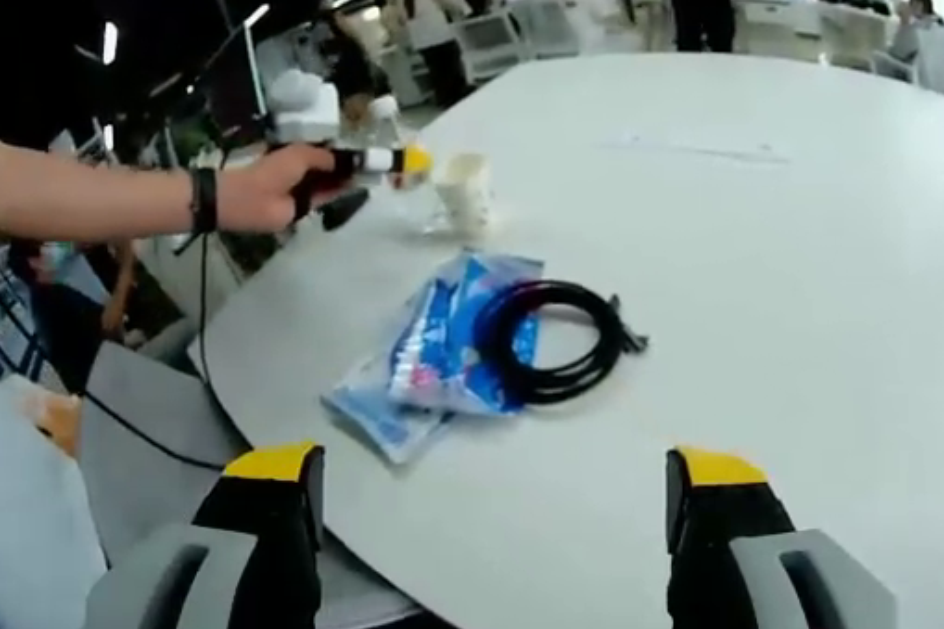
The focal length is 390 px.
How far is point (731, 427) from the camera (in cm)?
20.5
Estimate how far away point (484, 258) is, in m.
0.35
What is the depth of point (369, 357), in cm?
35.2
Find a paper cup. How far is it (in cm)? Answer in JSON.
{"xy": [466, 180], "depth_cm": 40.4}
